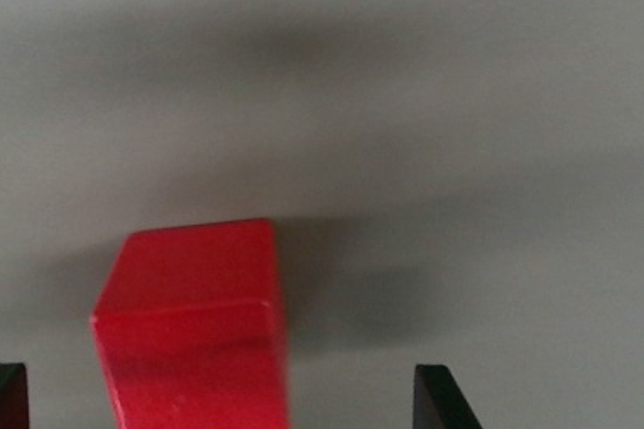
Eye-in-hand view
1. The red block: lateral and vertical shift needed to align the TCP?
Correction is 0.4 inches left and 0.4 inches up.
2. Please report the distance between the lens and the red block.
About 7.2 inches from the camera.
